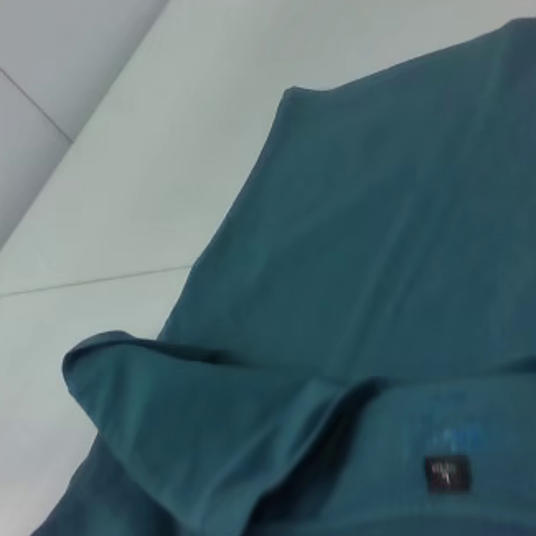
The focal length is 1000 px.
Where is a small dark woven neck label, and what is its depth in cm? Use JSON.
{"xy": [446, 470], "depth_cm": 39.7}
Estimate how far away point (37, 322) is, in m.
0.78
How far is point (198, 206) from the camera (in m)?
0.72
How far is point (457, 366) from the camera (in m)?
0.43
